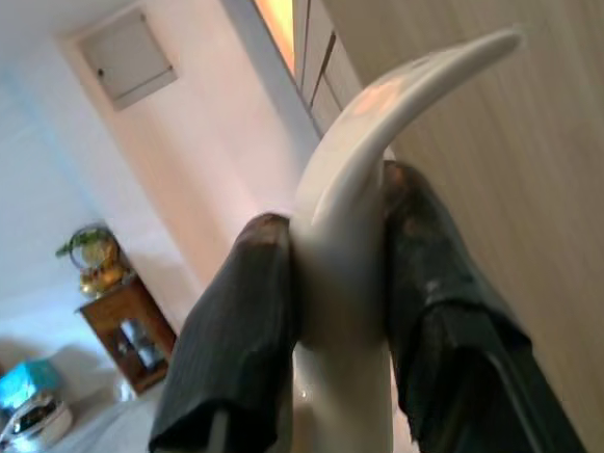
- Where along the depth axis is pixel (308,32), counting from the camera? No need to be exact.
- Estimated at 109 cm.
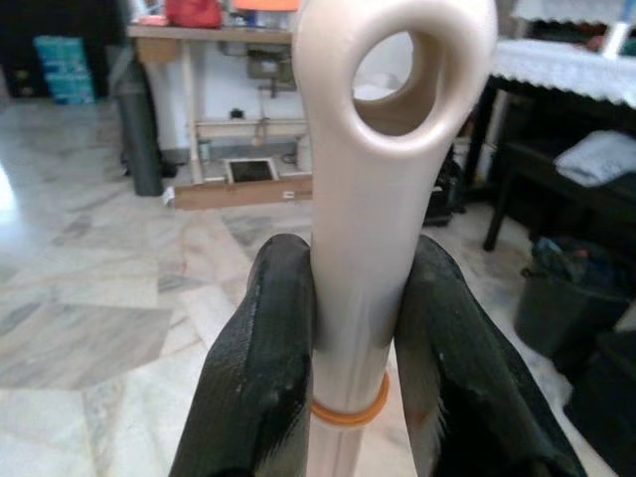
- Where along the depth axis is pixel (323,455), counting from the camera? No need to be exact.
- Estimated at 12 cm.
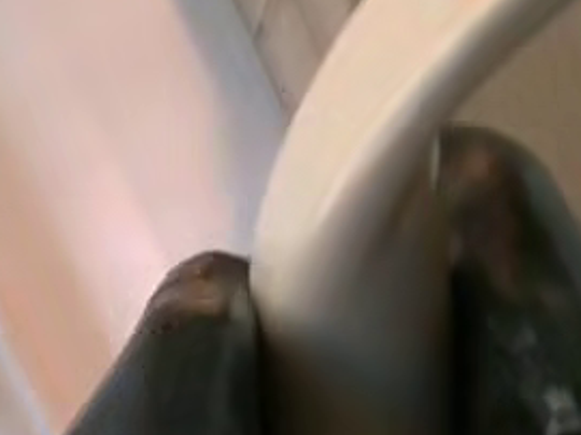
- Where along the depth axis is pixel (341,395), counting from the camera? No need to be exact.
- Estimated at 8 cm.
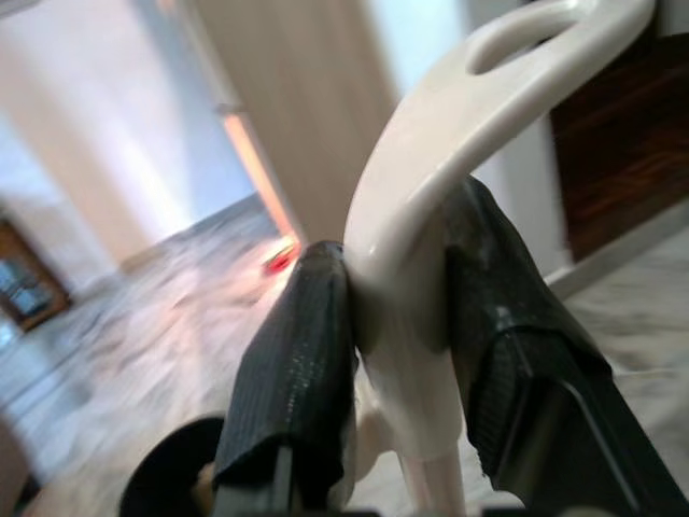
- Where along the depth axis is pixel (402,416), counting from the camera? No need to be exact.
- Estimated at 10 cm.
